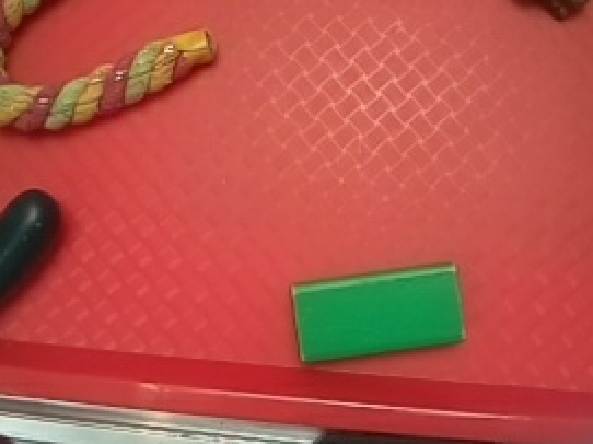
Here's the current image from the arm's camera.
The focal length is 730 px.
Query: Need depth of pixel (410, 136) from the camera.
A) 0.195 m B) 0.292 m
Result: B
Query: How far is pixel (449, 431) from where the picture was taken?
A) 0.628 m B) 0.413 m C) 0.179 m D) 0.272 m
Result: D
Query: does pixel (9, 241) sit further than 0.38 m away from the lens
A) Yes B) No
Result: B
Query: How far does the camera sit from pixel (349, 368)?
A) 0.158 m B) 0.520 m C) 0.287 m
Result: C
